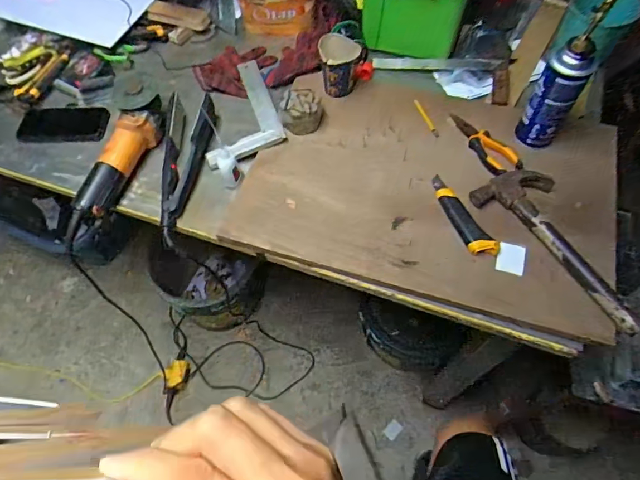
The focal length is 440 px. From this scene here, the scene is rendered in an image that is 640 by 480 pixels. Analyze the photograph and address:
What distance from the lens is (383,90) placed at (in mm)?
861

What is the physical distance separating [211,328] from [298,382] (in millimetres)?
322

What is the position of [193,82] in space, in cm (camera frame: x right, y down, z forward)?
(-26.1, -32.6, 90.6)

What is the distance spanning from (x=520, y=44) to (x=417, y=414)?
3.151 feet

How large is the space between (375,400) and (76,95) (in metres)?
1.091

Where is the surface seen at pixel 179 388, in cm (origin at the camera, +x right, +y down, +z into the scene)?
(-41.9, 44.2, 130.2)

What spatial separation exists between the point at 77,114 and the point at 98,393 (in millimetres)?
878

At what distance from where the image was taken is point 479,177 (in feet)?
2.366

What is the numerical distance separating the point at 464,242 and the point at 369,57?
0.474 m

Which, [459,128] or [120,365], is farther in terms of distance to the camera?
[120,365]

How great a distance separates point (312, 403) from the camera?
1.304 meters

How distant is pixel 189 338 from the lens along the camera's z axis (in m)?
1.400

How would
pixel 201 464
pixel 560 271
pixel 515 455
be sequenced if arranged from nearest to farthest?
pixel 201 464
pixel 560 271
pixel 515 455

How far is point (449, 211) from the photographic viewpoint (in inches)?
28.34

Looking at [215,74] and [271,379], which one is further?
[271,379]

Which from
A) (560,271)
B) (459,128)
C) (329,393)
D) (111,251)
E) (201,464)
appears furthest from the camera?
(111,251)

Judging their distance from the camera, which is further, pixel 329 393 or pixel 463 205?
pixel 329 393

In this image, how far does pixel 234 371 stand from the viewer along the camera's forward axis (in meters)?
1.328

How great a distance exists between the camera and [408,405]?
4.161 feet

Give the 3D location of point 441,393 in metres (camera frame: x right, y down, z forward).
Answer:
(0.300, 0.380, 1.100)

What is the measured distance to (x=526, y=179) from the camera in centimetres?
70.1

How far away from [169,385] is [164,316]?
0.234 metres

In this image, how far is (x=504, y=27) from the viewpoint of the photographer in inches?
36.10
